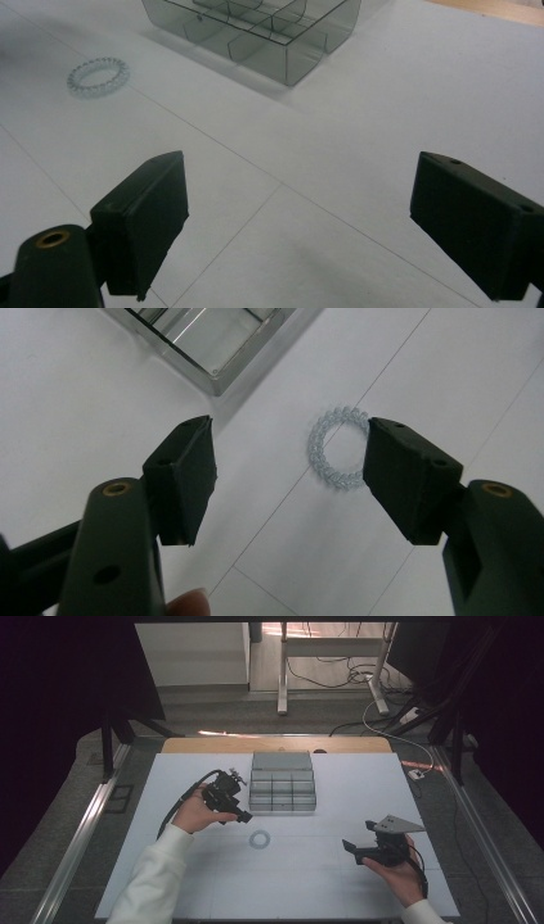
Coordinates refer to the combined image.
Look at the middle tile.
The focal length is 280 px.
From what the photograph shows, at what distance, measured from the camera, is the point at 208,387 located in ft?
0.519

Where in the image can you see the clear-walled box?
(210, 347)

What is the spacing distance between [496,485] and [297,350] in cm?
14.5

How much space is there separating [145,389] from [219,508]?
87mm

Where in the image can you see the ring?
(336, 448)

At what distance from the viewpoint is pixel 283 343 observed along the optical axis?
18.5 centimetres

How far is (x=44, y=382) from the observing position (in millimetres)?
165

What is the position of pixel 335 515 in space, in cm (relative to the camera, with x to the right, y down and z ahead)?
(4.2, 3.5, 18.3)

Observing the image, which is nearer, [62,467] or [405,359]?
[62,467]

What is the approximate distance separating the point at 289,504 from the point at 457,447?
0.129 metres

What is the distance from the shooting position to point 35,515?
16.0 centimetres

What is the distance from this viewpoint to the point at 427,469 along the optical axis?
76 mm

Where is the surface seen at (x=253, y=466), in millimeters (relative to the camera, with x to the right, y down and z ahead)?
(-12, 3, 177)

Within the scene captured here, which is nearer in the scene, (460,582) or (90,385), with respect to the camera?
(460,582)

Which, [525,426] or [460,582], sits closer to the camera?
[460,582]

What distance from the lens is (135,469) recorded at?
6.60 inches

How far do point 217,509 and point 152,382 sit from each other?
0.090m

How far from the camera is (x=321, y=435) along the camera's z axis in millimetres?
185

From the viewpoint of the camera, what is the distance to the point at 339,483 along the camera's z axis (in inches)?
7.26
